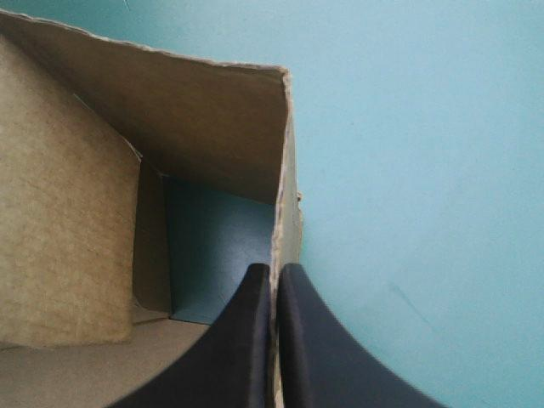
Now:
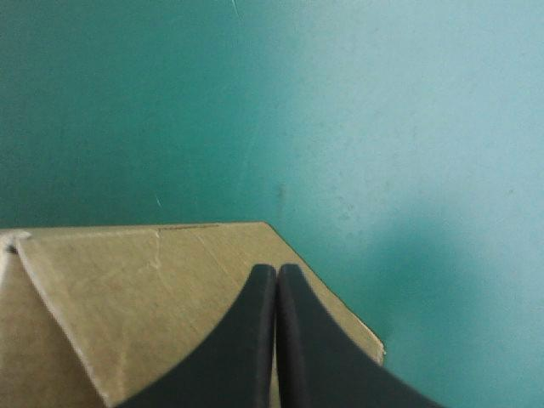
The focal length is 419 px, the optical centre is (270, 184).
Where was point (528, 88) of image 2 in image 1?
[357, 44]
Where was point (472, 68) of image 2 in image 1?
[319, 33]
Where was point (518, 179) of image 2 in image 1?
[360, 104]
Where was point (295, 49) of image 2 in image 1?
[182, 25]
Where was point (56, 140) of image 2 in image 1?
out of view
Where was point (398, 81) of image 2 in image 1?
[267, 44]
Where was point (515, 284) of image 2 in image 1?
[369, 177]
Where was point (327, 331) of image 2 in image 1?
on the gripper
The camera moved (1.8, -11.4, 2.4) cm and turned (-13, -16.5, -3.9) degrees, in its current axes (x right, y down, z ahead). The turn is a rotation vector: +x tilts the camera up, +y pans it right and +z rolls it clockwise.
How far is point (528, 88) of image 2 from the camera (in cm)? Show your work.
Match in image 1: (357, 44)
Lens distortion: small
Corrected for the turn = (357, 44) rotated by (13, 16.5, 3.9) degrees = (532, -87)
Disparity in y = -87 - 88 = -175 px
Pixels from centre = -87 - 184 = -271 px
Depth = (focal length · move down - pixels from centre · move ahead) / disparity = (419 · (-11.4) - (-271) · 2.4) / (-175) = (-4776.6 - (-650.4)) / (-175) = -4126.2 / (-175) = 23.6 cm
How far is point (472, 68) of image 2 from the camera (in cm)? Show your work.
Match in image 1: (319, 33)
Lens distortion: small
Corrected for the turn = (319, 33) rotated by (13, 16.5, 3.9) degrees = (482, -98)
Disparity in y = -98 - 68 = -166 px
Pixels from centre = -98 - 184 = -282 px
Depth = (focal length · move down - pixels from centre · move ahead) / disparity = (419 · (-11.4) - (-282) · 2.4) / (-166) = (-4776.6 - (-676.8)) / (-166) = -4099.8 / (-166) = 24.7 cm
